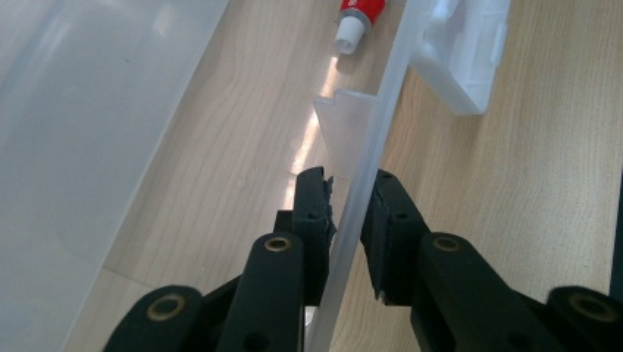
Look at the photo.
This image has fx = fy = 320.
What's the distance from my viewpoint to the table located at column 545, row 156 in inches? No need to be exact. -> 7
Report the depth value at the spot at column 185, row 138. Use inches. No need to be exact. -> 8
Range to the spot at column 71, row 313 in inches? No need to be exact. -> 7
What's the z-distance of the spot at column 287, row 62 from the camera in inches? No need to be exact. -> 8
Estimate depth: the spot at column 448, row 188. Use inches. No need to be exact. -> 7
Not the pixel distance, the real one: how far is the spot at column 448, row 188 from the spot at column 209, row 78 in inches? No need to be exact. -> 6
